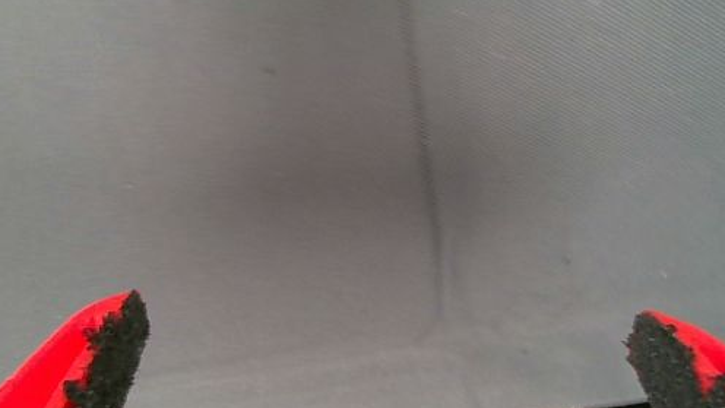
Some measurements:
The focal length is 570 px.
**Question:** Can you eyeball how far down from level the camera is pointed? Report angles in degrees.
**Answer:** Around 60 deg.

